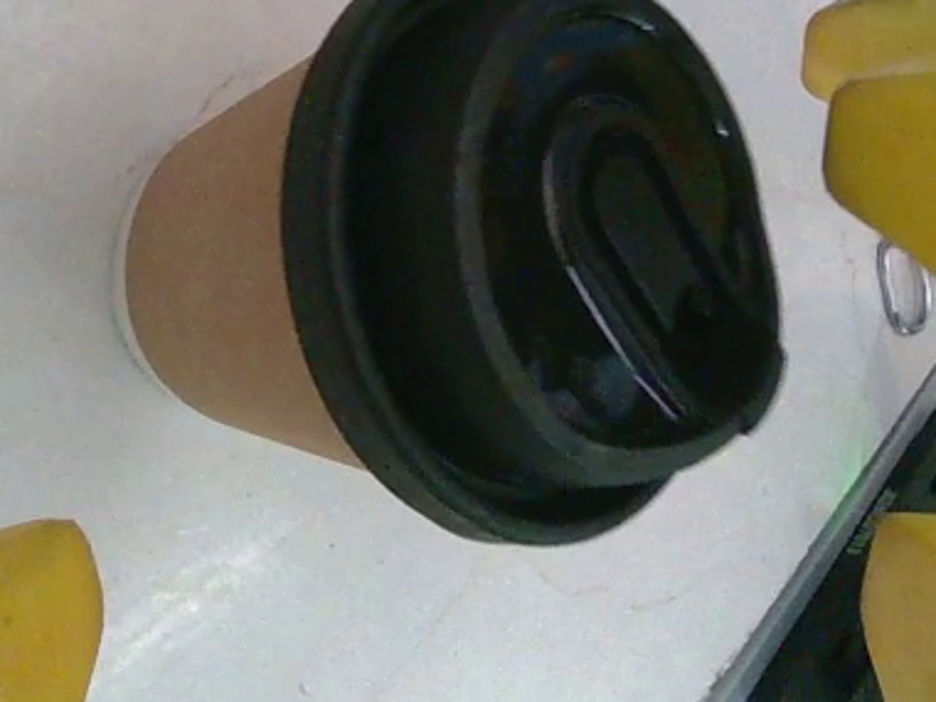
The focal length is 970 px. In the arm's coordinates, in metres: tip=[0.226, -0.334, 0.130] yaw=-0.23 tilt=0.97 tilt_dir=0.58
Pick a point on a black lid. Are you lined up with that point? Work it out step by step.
Black lid: at (530, 282)
Going straight down, the gripper lands at: (31, 496)
Gap right in the image ≈ 0.021 m
Gap up in the image ≈ 0.030 m
Image right, in the arm's axes = (cos(yaw), sin(yaw)) = (cos(-0.23), sin(-0.23)) = (0.974, -0.228)
Image up, in the arm's axes = (-sin(yaw), cos(yaw)) = (0.228, 0.974)
Move = gap right · image right + gap up · image up = 0.021 · (0.974, -0.228) + 0.030 · (0.228, 0.974) = (0.027, 0.024) m
New position = tip + move = (0.226, -0.334) + (0.027, 0.024) = (0.253, -0.310) m
Length of the move = √(0.027² + 0.024²) = 0.036 m
Lined up (within 0.02 m)? 0.036 ≥ 0.02, so no
